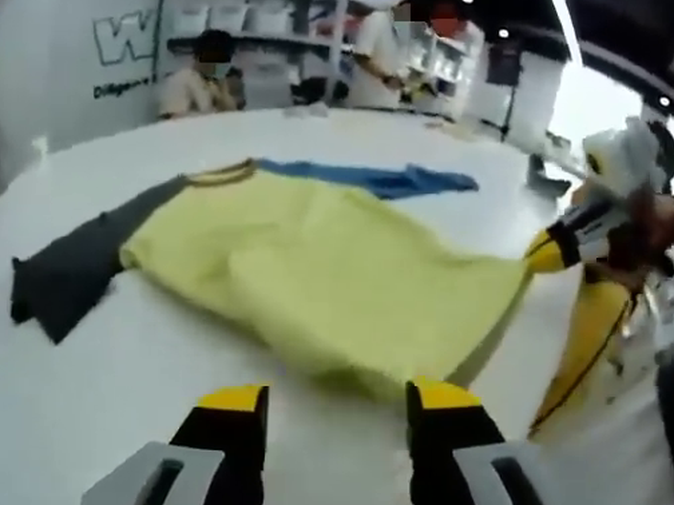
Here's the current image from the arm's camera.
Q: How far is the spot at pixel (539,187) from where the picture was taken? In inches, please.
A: 26.1 in
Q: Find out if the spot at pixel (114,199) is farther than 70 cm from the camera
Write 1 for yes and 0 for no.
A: 0
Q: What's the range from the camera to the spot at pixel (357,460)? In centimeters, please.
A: 12.4 cm
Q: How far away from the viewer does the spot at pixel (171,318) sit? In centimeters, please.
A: 18.3 cm
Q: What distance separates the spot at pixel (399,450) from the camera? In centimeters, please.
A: 13.0 cm
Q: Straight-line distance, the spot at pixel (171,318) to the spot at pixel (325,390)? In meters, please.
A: 0.124 m
